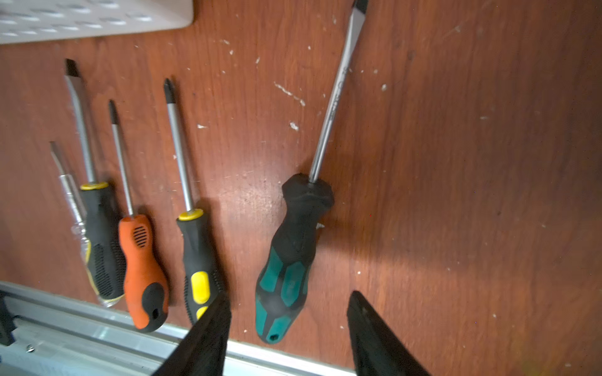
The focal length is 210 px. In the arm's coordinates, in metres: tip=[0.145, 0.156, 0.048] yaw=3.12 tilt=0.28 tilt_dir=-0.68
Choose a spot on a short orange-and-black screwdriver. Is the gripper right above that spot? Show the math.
Short orange-and-black screwdriver: pixel (145, 285)
Where the gripper would land: (293, 279)
Error right in the image ≈ -0.109 m
Error up in the image ≈ -0.033 m
Image right, in the arm's axes = (cos(yaw), sin(yaw)) = (cos(3.12), sin(3.12)) = (-1.000, 0.022)
Image up, in the arm's axes = (-sin(yaw), cos(yaw)) = (-0.022, -1.000)
Move = error right × image right + error up × image up = -0.109 × (-1.000, 0.022) + (-0.033) × (-0.022, -1.000) = (0.110, 0.031) m
Goal = tip + move = (0.145, 0.156) + (0.110, 0.031) = (0.255, 0.187) m
Distance to move = √(0.110² + 0.031²) = 0.114 m
Lined up (within 0.02 m)? 0.114 ≥ 0.02, so no
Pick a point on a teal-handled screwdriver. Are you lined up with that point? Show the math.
Teal-handled screwdriver: pixel (281, 287)
Where the gripper would land: (293, 279)
Error right in the image ≈ -0.007 m
Error up in the image ≈ -0.005 m
Image right, in the arm's axes = (cos(yaw), sin(yaw)) = (cos(3.12), sin(3.12)) = (-1.000, 0.022)
Image up, in the arm's axes = (-sin(yaw), cos(yaw)) = (-0.022, -1.000)
Move = error right × image right + error up × image up = -0.007 × (-1.000, 0.022) + (-0.005) × (-0.022, -1.000) = (0.007, 0.005) m
Goal = tip + move = (0.145, 0.156) + (0.007, 0.005) = (0.152, 0.161) m
Distance to move = √(0.007² + 0.005²) = 0.009 m
Lined up (within 0.02 m)? 0.009 < 0.02, so yes
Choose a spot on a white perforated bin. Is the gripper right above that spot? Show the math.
White perforated bin: pixel (105, 16)
Where the gripper would land: (293, 279)
Error right in the image ≈ -0.085 m
Error up in the image ≈ 0.114 m
Image right, in the arm's axes = (cos(yaw), sin(yaw)) = (cos(3.12), sin(3.12)) = (-1.000, 0.022)
Image up, in the arm's axes = (-sin(yaw), cos(yaw)) = (-0.022, -1.000)
Move = error right × image right + error up × image up = -0.085 × (-1.000, 0.022) + 0.114 × (-0.022, -1.000) = (0.082, -0.116) m
Goal = tip + move = (0.145, 0.156) + (0.082, -0.116) = (0.227, 0.040) m
Distance to move = √(0.082² + (-0.116)²) = 0.142 m
Lined up (within 0.02 m)? 0.142 ≥ 0.02, so no
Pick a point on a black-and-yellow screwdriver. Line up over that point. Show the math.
Black-and-yellow screwdriver: pixel (105, 259)
Where the gripper would land: (293, 279)
Error right in the image ≈ -0.139 m
Error up in the image ≈ -0.017 m, after correcting for the viewing angle (in raw pixels, the point is above the landing spot)
Image right, in the arm's axes = (cos(yaw), sin(yaw)) = (cos(3.12), sin(3.12)) = (-1.000, 0.022)
Image up, in the arm's axes = (-sin(yaw), cos(yaw)) = (-0.022, -1.000)
Move = error right × image right + error up × image up = -0.139 × (-1.000, 0.022) + (-0.017) × (-0.022, -1.000) = (0.139, 0.014) m
Goal = tip + move = (0.145, 0.156) + (0.139, 0.014) = (0.284, 0.170) m
Distance to move = √(0.139² + 0.014²) = 0.140 m
Lined up before moving (within 0.02 m)? 0.140 ≥ 0.02, so no
